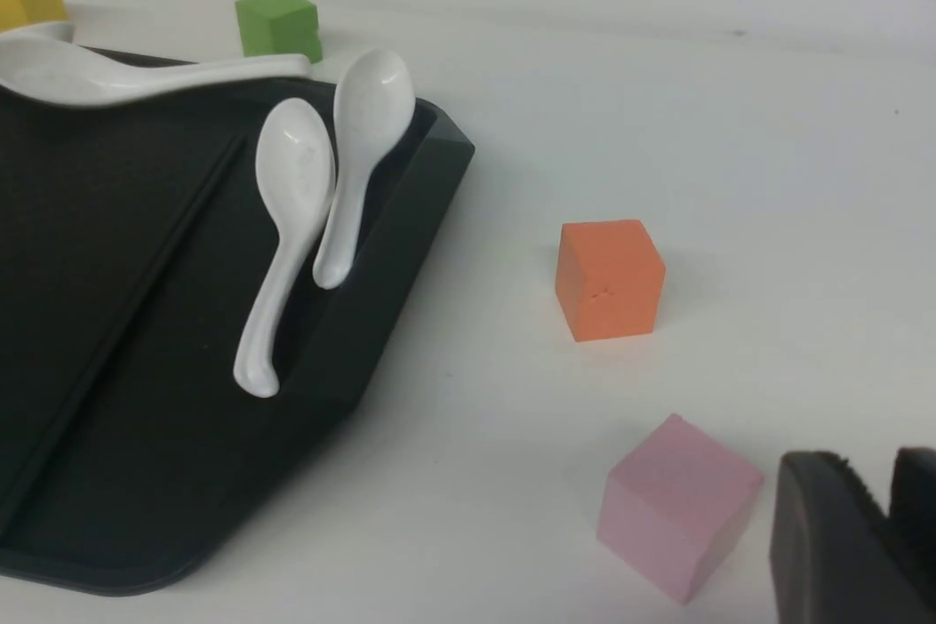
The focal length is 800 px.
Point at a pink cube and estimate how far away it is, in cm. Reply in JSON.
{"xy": [675, 514], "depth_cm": 21.4}
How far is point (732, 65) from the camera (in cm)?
52.3
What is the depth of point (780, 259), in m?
0.36
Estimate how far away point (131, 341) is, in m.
0.29
